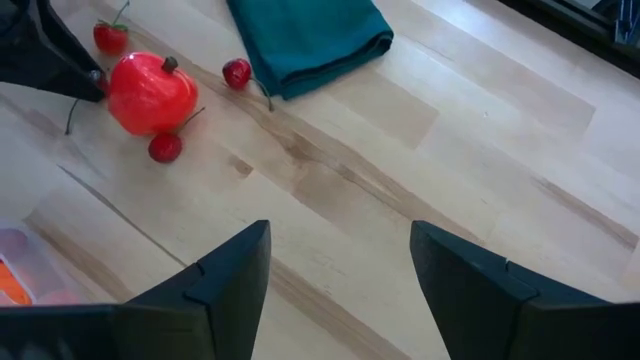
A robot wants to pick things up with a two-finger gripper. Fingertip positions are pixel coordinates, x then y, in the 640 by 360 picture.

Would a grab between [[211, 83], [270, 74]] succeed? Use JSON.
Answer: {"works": false, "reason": "blocked"}

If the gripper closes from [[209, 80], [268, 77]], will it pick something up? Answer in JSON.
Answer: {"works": false, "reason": "blocked"}

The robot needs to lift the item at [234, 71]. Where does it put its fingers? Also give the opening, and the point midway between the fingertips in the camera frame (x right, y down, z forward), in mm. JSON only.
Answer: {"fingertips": [[238, 47], [241, 113]], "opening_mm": 64, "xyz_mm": [-66, -84, 270]}

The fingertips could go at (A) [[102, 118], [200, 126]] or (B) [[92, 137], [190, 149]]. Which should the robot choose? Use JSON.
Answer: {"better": "A", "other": "slips"}

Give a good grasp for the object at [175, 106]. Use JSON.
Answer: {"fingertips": [[113, 140], [203, 74]]}

